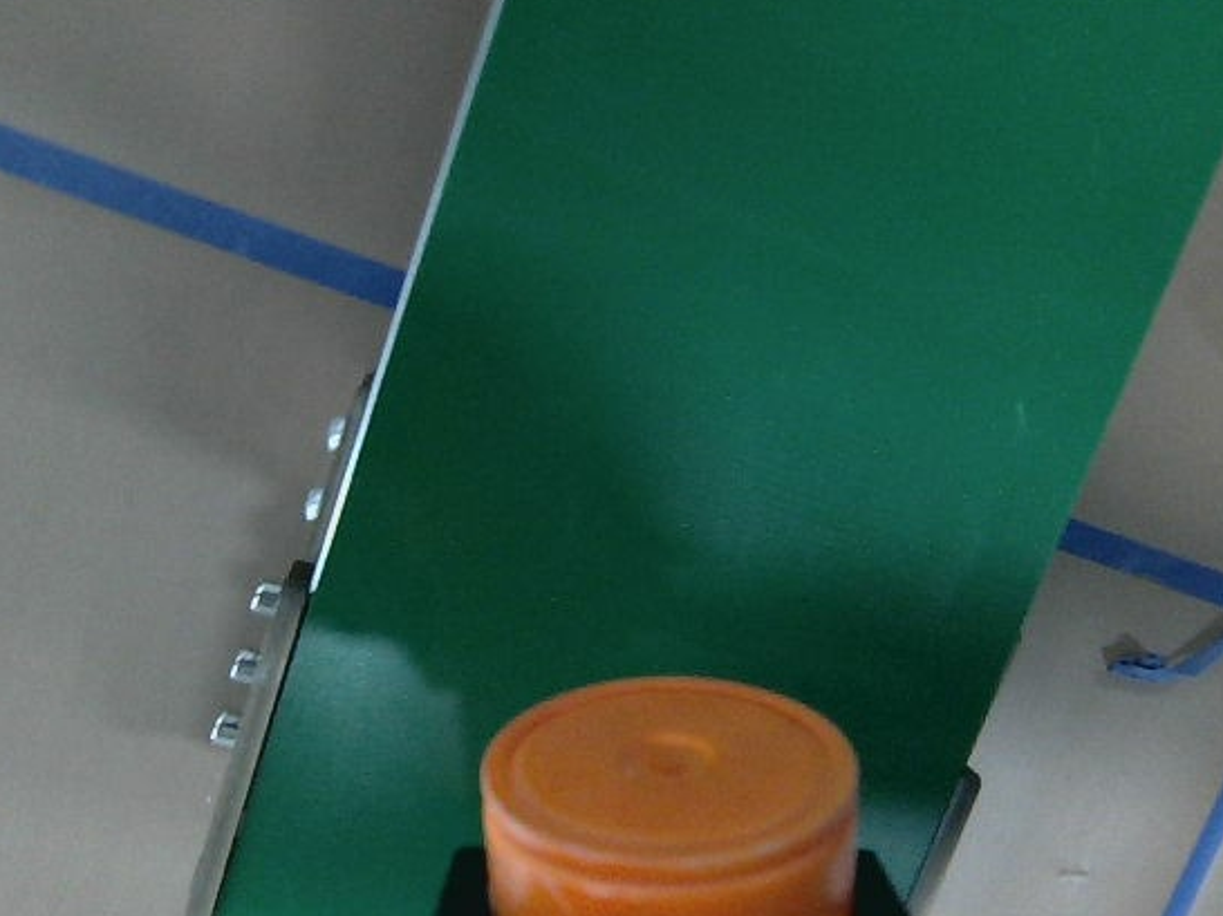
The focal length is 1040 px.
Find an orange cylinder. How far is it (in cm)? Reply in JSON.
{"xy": [670, 881], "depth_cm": 12.1}
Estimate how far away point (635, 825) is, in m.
0.128
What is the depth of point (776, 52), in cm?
19.3
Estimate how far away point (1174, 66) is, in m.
0.207
